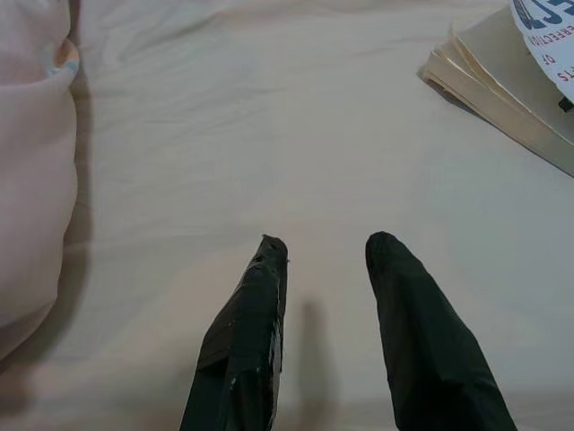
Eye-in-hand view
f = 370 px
Pixel (x=482, y=77) sits 253 mm from the camera.
Pixel (x=134, y=234) has a depth from the camera of 227 mm.
The distance from pixel (x=387, y=291) to pixel (x=41, y=386) is 192 mm.
The distance between the lens and pixel (x=41, y=386) is 186 mm.
Measured from the camera, pixel (x=37, y=341) is 195 mm away.
From where the picture was taken, pixel (x=387, y=291) is about 86 mm away.
Subtracting the depth of pixel (x=66, y=108) from that of pixel (x=276, y=55) gives 97 mm.
